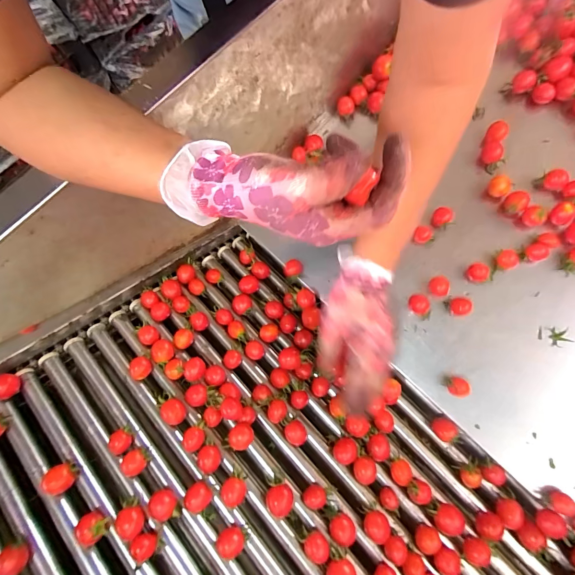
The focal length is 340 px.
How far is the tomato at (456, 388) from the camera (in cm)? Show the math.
Edge pixels: (445, 387), (471, 387)
Physical span ≈ 3.3 cm
Span in the image = 471 − 445 = 26 px
Depth = focal length × physical span / span in the image = 340 × 3.3 / 26 = 43.2 cm
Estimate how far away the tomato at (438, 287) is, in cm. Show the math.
Edge pixels: (427, 286), (450, 286)
Physical span ≈ 3.1 cm
Span in the image = 450 − 427 = 23 px
Depth = focal length × physical span / span in the image = 340 × 3.1 / 23 = 45.8 cm
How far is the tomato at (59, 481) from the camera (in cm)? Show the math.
Edge pixels: (44, 493), (74, 465)
Physical span ≈ 4.3 cm
Span in the image = √((74 − 44)² + (493 − 465)²) = 41 px
Depth = focal length × physical span / span in the image = 340 × 4.3 / 41 = 35.7 cm
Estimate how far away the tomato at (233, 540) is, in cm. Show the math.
Edge pixels: (231, 525), (231, 560)
Physical span ≈ 3.6 cm
Span in the image = 560 − 525 = 35 px
Depth = focal length × physical span / span in the image = 340 × 3.6 / 35 = 35.0 cm
